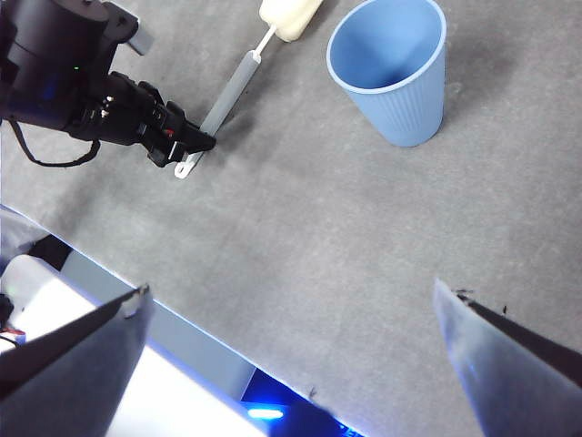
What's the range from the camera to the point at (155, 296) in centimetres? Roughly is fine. 44 cm, roughly.
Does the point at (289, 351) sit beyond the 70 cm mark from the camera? no
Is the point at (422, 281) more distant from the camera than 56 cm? no
